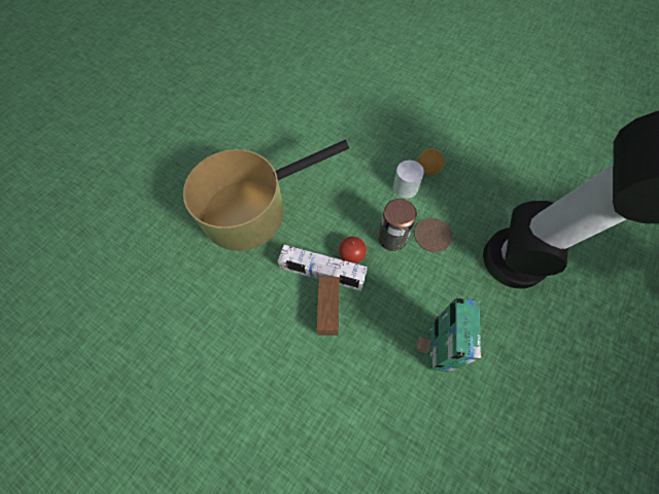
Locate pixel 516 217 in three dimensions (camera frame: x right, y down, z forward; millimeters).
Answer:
(368, -58, 714)

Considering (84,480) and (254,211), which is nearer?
(84,480)

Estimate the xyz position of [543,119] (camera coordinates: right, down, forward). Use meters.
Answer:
(0.576, -0.343, 0.977)

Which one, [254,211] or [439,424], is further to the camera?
[254,211]

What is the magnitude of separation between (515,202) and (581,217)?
0.309 meters

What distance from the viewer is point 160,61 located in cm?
111.3

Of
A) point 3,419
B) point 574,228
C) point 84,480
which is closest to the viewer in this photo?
point 574,228

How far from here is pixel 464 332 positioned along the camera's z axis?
1.835ft

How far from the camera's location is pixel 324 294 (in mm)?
728

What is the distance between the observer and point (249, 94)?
104.4cm

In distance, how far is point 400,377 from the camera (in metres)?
0.705

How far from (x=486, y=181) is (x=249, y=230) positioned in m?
0.586

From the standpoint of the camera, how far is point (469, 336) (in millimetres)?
557

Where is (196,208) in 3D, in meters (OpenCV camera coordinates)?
(-0.302, -0.087, 0.820)

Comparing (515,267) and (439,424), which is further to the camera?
(515,267)

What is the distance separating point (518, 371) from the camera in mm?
705

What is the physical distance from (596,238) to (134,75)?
1.317 metres

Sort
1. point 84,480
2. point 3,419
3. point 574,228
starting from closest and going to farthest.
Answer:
point 574,228, point 84,480, point 3,419

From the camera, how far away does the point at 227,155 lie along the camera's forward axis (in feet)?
2.691

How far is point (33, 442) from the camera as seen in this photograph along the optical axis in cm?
67.1

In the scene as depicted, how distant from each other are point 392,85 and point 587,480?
3.276 feet

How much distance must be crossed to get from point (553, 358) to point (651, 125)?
44.9 cm

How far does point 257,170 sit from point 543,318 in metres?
0.702
